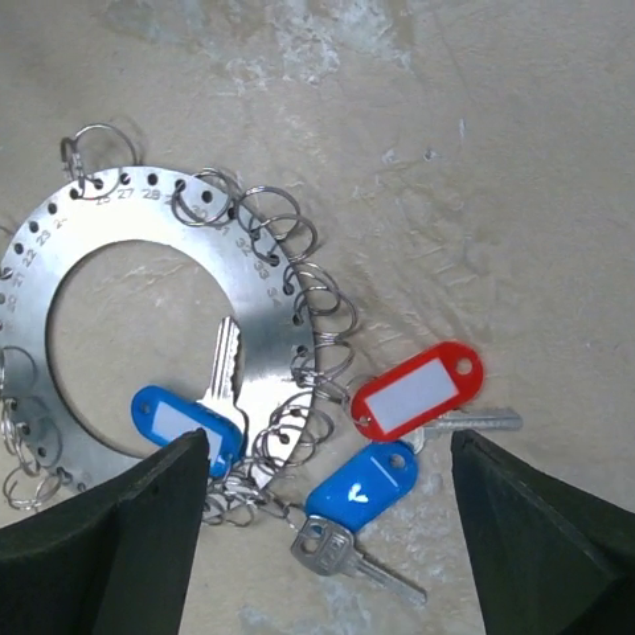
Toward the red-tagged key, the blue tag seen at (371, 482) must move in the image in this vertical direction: up.
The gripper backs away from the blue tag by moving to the left.
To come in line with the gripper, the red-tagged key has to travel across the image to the left.
